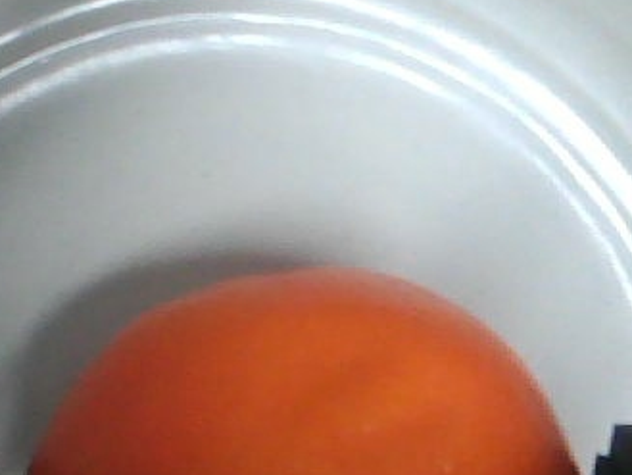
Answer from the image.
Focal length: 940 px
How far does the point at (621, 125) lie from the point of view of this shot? 161 millimetres.
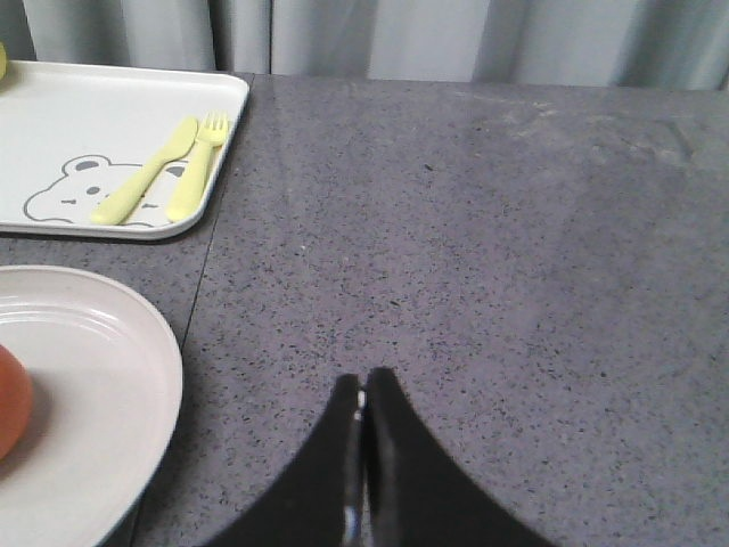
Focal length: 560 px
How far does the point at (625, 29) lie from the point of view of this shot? 617 millimetres.
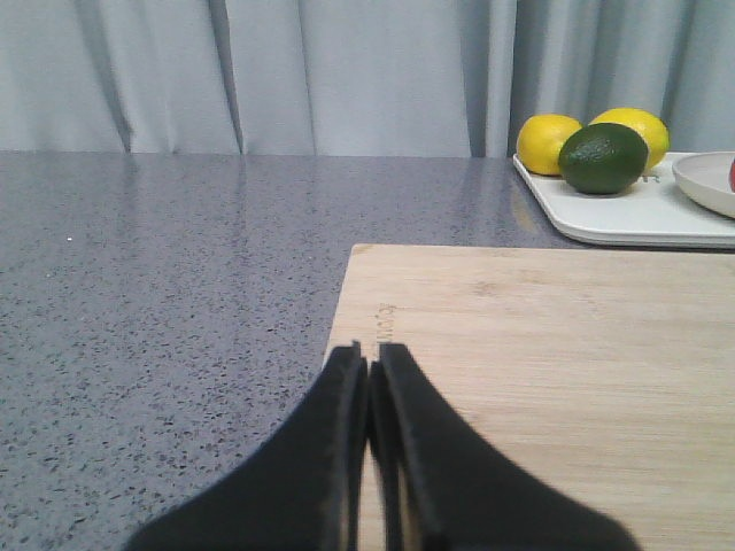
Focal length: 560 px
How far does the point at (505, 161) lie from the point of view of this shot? 667 millimetres.
